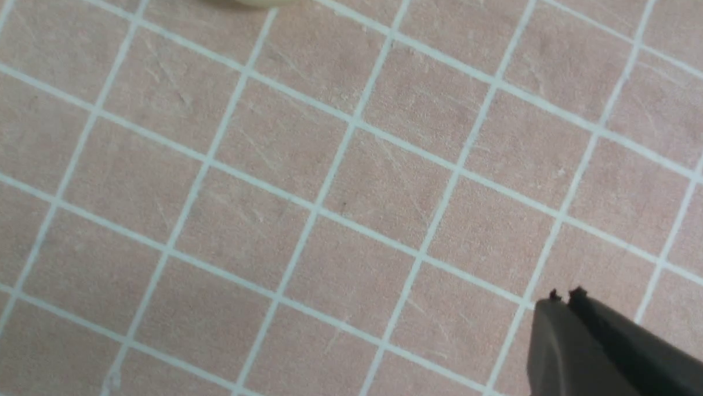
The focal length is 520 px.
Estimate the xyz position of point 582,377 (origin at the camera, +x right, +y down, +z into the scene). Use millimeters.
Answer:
(40, 31, 91)

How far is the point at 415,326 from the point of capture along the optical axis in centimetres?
22.8

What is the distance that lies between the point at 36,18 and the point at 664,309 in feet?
0.969

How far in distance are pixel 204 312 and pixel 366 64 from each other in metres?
0.127

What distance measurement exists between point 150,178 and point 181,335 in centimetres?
6.8

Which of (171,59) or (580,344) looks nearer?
(580,344)

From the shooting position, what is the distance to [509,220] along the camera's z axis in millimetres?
232

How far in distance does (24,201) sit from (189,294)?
7.9 cm

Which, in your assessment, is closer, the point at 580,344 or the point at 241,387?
the point at 580,344

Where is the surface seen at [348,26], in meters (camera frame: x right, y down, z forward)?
(-0.001, -0.074, 0.229)

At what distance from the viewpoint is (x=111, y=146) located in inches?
8.77

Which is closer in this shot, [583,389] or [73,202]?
[583,389]

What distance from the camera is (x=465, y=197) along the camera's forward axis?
0.757 ft

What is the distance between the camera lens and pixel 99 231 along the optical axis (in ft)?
0.728

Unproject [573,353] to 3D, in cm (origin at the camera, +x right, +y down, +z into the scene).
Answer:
(4.1, 2.9, 9.7)

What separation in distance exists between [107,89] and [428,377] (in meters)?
0.185

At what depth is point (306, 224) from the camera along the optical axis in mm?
227

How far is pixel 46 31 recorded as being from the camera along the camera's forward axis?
219mm

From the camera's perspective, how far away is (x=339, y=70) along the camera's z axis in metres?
0.229

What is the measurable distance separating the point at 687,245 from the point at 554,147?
0.242ft

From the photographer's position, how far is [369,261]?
8.97 inches
